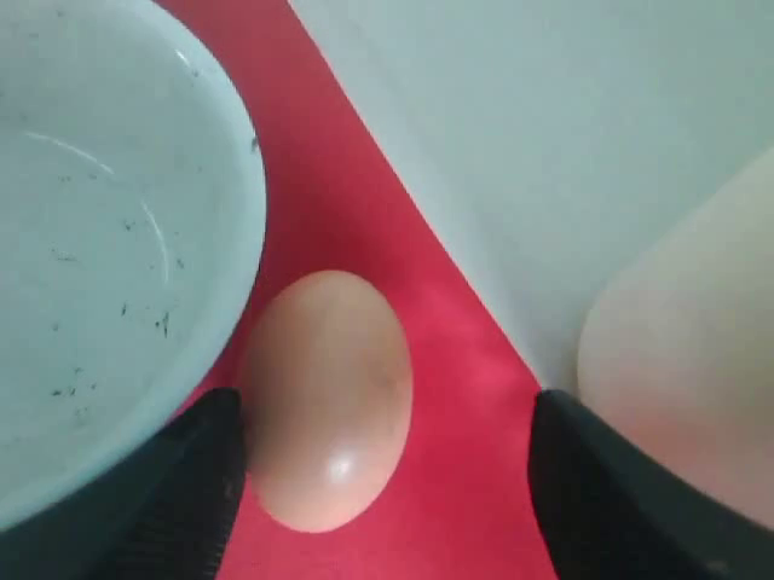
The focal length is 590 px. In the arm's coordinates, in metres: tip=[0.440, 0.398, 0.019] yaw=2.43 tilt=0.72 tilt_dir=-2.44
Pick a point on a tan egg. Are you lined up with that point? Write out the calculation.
Tan egg: at (324, 400)
Where the gripper would land if lowered vertically: (389, 435)
Gap right in the image ≈ -0.014 m
Gap up in the image ≈ 0.005 m
Image right, in the arm's axes = (cos(yaw), sin(yaw)) = (cos(2.43), sin(2.43)) = (-0.757, 0.653)
Image up, in the arm's axes = (-sin(yaw), cos(yaw)) = (-0.653, -0.757)
Move = gap right × image right + gap up × image up = -0.014 × (-0.757, 0.653) + 0.005 × (-0.653, -0.757) = (0.007, -0.013) m
Target = tip + move = (0.440, 0.398) + (0.007, -0.013) = (0.447, 0.385) m
Distance to move = √(0.007² + (-0.013)²) = 0.015 m
Lined up (within 0.02 m)? 0.015 < 0.02, so yes
